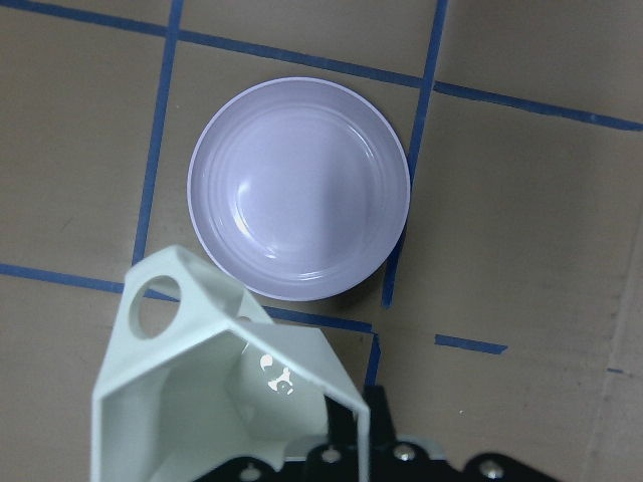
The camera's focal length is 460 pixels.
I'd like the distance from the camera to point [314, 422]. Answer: about 0.167 m
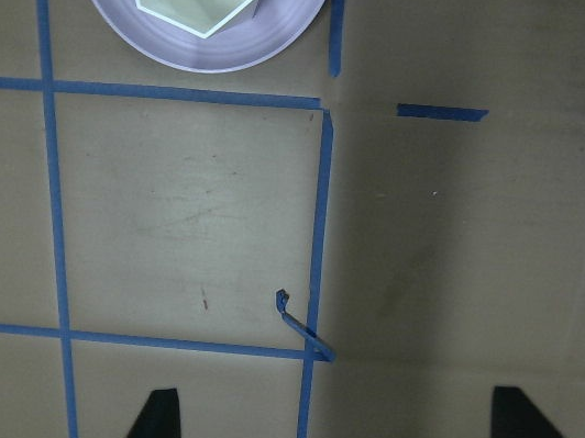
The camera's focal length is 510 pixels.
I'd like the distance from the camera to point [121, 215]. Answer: about 0.465 m
